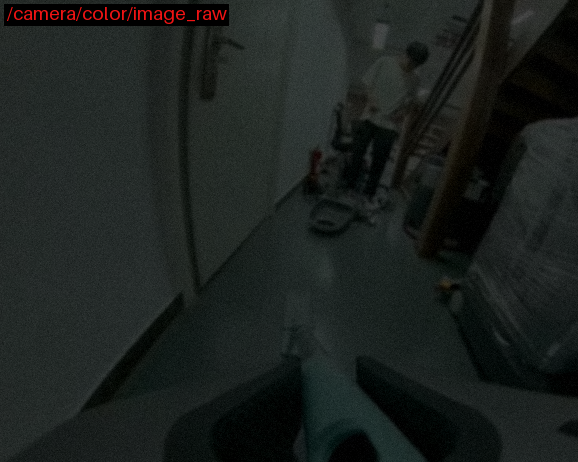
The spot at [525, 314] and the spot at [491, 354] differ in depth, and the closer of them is the spot at [525, 314].
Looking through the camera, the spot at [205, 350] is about 862 mm away.
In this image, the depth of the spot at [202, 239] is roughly 1082 mm.
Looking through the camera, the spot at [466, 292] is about 957 mm away.
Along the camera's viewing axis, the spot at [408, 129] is 3056 mm out.
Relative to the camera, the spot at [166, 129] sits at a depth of 704 mm.
